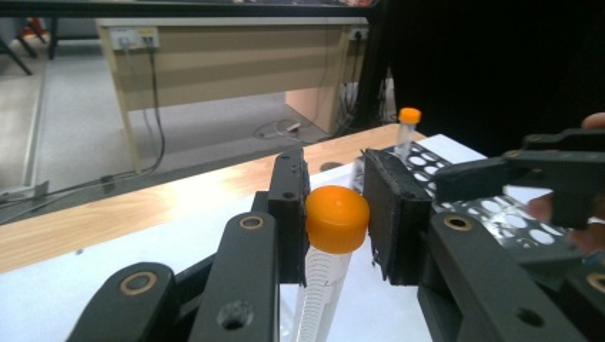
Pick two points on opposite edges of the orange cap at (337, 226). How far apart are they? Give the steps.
Real span ≈ 2.0 cm
Opposite edges: (337, 185), (337, 252)
Span in the image = 252 - 185 = 67 px
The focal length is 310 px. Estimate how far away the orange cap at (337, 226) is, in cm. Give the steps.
Depth = focal length × real span / span in the image = 310 × 2.0 / 67 = 9.3 cm
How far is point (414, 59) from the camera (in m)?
1.37
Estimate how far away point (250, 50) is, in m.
1.49
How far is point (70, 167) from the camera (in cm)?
156.2
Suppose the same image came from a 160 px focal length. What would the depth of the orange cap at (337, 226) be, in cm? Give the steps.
Depth = focal length × real span / span in the image = 160 × 2.0 / 67 = 4.8 cm
